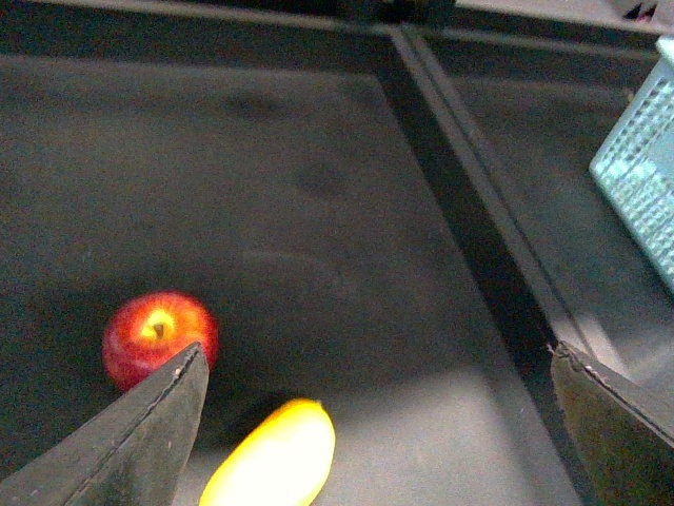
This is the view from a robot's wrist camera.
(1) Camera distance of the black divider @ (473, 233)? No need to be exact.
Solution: I'd estimate 46 cm.
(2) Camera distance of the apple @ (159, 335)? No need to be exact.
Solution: I'd estimate 28 cm.
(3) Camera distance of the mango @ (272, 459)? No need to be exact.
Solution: I'd estimate 27 cm.
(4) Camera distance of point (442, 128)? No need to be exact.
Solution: I'd estimate 50 cm.
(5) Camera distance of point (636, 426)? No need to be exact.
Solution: I'd estimate 7 cm.
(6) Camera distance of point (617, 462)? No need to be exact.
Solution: I'd estimate 8 cm.
